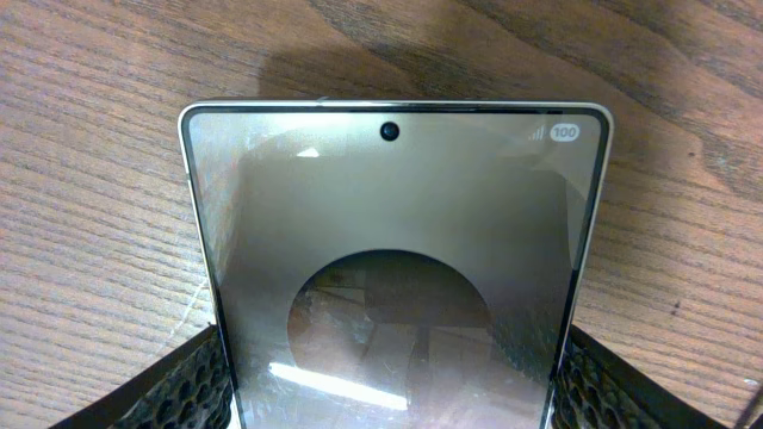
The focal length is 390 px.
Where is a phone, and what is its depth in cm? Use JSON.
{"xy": [396, 213], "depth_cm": 7.9}
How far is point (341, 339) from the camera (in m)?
0.090
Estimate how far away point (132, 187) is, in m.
0.102
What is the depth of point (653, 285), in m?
0.113
